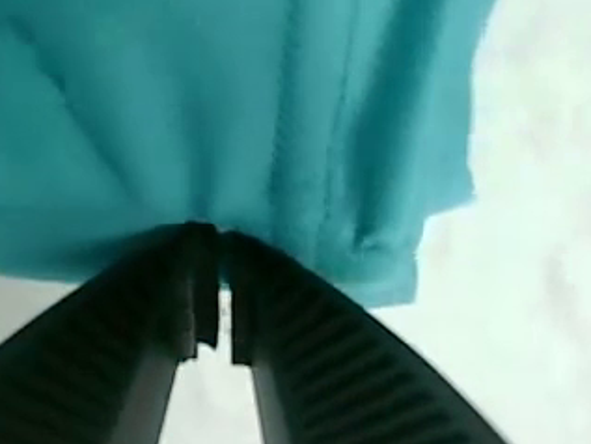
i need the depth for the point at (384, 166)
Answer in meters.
around 0.131 m
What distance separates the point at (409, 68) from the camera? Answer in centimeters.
around 12.4 cm
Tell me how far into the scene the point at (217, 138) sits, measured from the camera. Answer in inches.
around 5.0 in
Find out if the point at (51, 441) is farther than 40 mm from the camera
yes
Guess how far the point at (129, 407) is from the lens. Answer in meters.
around 0.098 m
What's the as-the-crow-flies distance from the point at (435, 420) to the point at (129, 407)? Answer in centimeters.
around 3.4 cm
